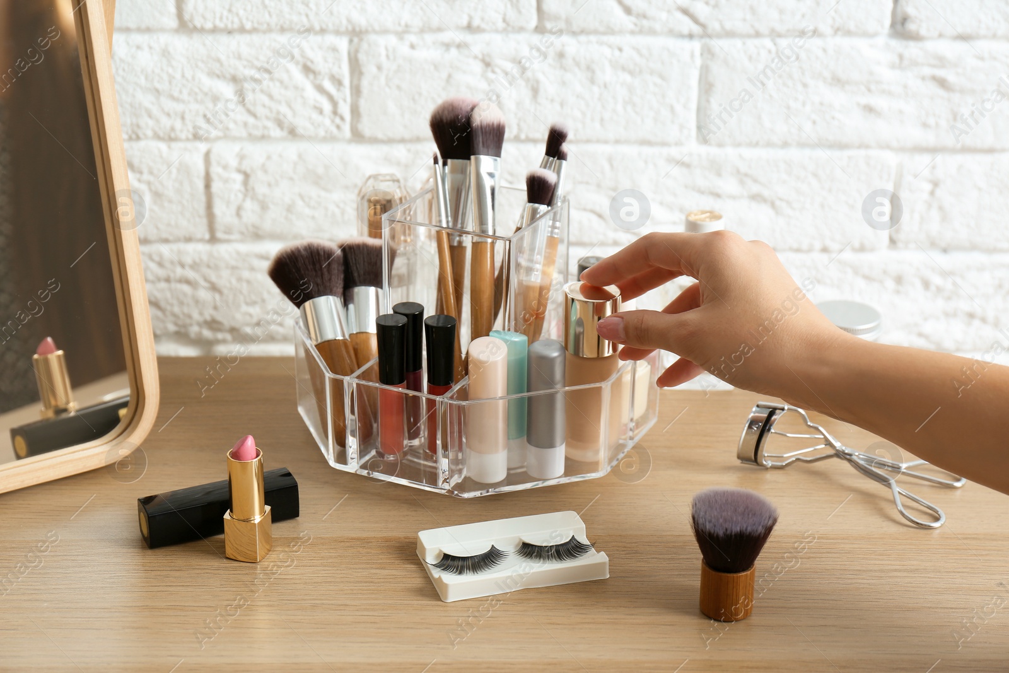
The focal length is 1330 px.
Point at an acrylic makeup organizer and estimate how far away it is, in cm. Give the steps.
Pixel: (455, 405)
Opposite edges: (297, 390), (655, 354)
Apparent size = √((655 - 297)² + (390 - 354)²) = 360 px
True size ≈ 23.4 cm
Depth = focal length × true size / apparent size = 1330 × 23.4 / 360 = 86.4 cm
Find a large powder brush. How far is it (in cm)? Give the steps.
Pixel: (729, 548)
Opposite edges: (724, 620), (734, 489)
Apparent size = √((734 - 724)² + (620 - 489)²) = 131 px
True size ≈ 7.3 cm
Depth = focal length × true size / apparent size = 1330 × 7.3 / 131 = 74.1 cm
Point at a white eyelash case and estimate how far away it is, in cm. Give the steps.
Pixel: (509, 556)
Opposite edges: (421, 560), (603, 552)
Apparent size = √((603 - 421)² + (560 - 552)²) = 182 px
True size ≈ 10.6 cm
Depth = focal length × true size / apparent size = 1330 × 10.6 / 182 = 77.5 cm
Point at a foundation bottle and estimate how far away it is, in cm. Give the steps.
Pixel: (590, 369)
Opposite edges: (586, 282), (594, 468)
Apparent size = √((594 - 586)² + (468 - 282)²) = 186 px
True size ≈ 11.6 cm
Depth = focal length × true size / apparent size = 1330 × 11.6 / 186 = 82.9 cm
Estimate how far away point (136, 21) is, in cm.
100.2
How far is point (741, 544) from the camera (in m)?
0.722
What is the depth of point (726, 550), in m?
0.726
